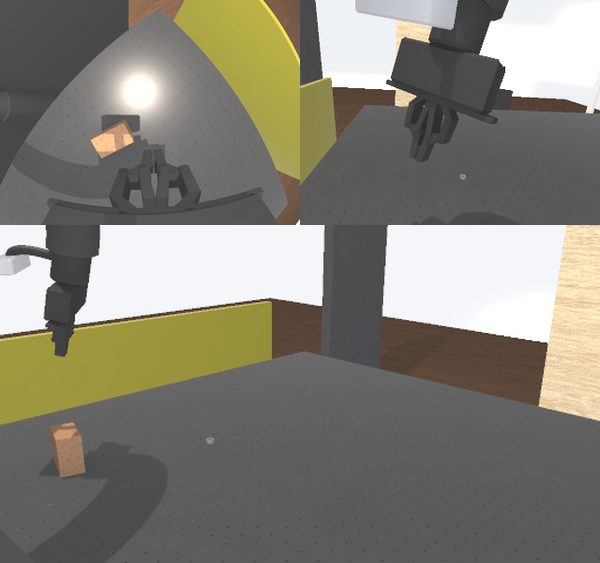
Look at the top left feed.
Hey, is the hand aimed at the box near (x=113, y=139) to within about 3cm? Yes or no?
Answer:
No
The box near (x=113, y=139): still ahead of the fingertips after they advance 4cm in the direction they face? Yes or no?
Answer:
Yes
